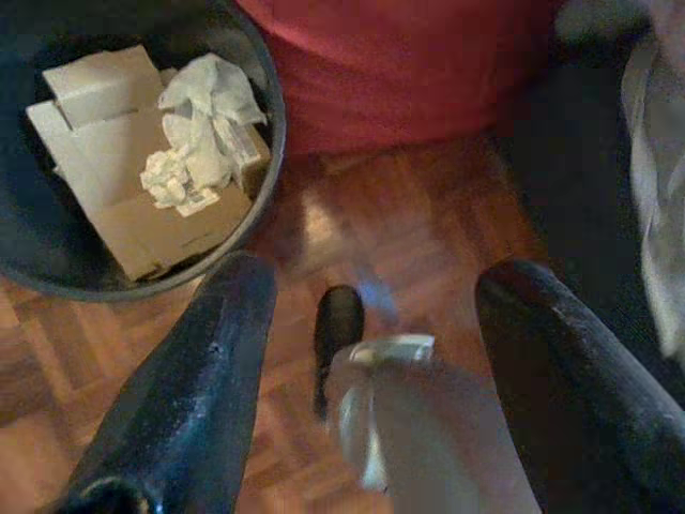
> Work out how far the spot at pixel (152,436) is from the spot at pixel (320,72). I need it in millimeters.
423 mm
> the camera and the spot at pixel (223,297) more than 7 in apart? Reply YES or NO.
NO
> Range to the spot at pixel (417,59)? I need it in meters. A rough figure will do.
0.43 m
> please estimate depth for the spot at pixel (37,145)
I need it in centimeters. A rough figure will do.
45 cm
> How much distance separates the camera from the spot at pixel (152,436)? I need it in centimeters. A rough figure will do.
5 cm
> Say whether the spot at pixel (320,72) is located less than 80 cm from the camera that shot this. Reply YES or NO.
YES
